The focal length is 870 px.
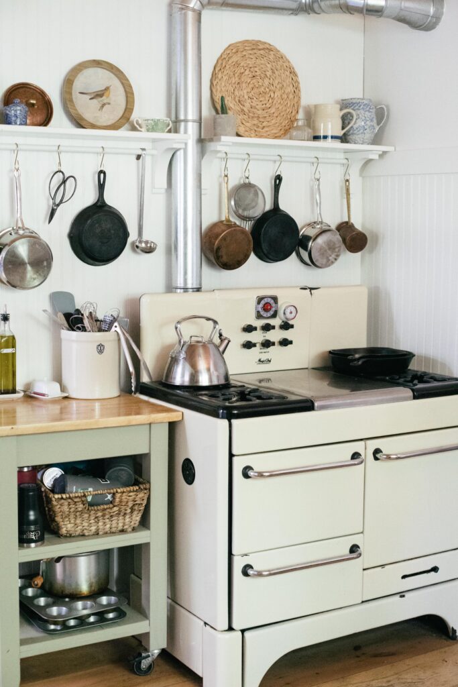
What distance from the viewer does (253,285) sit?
322 centimetres

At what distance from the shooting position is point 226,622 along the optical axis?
2.42 m

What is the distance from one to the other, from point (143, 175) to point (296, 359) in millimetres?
849

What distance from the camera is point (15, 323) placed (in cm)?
279

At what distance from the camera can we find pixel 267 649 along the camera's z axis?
8.09 ft

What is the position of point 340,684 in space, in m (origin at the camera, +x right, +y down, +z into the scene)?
(0.33, 1.00, 2.55)

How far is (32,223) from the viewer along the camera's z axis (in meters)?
2.78

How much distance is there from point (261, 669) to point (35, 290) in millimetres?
1356

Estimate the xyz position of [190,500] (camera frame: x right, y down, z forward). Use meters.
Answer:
(-0.11, 0.46, 2.53)

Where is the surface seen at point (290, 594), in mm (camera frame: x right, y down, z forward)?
(175, 718, 2490)

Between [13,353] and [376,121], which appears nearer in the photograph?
[13,353]

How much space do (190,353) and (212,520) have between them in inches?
21.3

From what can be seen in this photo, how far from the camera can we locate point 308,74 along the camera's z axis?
327 centimetres

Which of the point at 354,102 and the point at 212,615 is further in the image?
the point at 354,102

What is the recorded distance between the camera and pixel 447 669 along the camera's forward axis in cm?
263

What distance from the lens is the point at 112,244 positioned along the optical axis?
9.32ft

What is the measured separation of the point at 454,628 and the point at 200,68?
80.0 inches

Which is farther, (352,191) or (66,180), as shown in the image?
(352,191)

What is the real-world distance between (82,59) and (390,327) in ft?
4.87

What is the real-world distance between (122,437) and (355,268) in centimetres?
140

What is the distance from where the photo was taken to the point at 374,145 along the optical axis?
325cm
